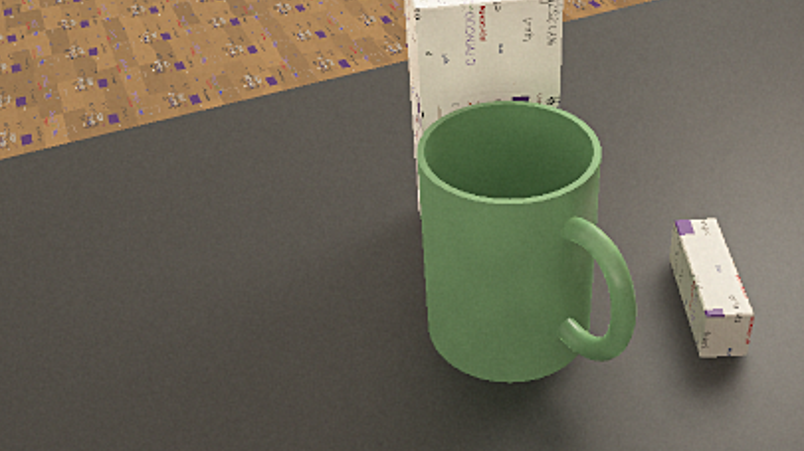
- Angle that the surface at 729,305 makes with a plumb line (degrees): 88
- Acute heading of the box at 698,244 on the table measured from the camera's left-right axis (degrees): 88
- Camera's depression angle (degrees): 39
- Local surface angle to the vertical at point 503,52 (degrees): 0
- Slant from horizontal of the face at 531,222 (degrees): 90
